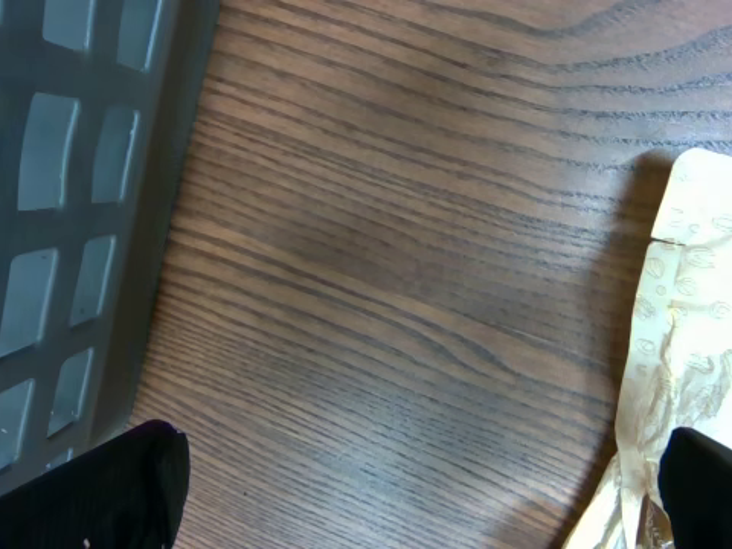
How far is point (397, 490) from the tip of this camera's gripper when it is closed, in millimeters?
110

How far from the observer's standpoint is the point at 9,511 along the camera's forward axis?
6.5cm

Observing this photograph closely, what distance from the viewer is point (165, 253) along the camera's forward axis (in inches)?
7.95

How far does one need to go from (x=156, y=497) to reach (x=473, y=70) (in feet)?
0.479

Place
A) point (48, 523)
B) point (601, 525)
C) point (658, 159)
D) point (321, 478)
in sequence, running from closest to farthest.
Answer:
point (48, 523) → point (658, 159) → point (601, 525) → point (321, 478)

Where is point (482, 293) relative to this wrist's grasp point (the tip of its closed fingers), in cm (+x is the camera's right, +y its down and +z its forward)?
(3.2, -2.7, 7.6)

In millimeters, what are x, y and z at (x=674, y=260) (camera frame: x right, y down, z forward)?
(83, -4, 124)

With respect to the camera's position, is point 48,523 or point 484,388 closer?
point 48,523

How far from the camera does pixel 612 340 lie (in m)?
0.161

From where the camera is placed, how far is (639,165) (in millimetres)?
150

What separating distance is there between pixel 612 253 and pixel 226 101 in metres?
0.146

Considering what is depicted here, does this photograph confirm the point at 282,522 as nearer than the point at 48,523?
No

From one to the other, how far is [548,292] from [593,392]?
39 mm

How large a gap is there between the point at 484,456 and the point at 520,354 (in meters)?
0.042

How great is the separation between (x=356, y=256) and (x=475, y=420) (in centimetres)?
7.4

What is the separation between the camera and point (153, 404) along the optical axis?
21.6cm

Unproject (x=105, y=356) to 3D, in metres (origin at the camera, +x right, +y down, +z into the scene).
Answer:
(-0.084, 0.027, 0.170)

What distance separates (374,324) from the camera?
18.4 centimetres

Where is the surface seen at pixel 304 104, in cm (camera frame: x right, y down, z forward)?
(-2.1, -6.0, 17.7)

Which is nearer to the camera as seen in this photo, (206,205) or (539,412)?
(539,412)

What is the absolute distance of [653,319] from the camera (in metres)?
0.126

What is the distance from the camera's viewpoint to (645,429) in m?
0.129

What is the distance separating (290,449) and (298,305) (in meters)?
0.059

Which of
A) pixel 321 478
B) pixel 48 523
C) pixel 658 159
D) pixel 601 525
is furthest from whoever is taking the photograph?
pixel 321 478

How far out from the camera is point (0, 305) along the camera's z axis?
0.383ft

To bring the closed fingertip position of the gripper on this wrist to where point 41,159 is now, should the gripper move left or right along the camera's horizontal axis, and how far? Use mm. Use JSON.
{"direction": "left", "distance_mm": 79}

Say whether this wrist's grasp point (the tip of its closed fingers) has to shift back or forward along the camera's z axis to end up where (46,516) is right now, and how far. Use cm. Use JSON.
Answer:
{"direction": "back", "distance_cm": 2.7}
